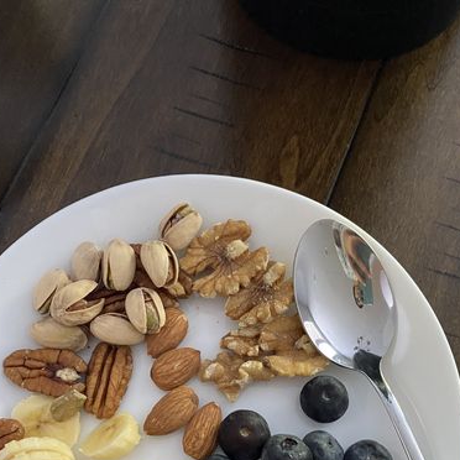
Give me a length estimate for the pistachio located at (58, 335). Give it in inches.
0.9

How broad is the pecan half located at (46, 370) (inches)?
0.7

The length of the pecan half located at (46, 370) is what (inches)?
1.2

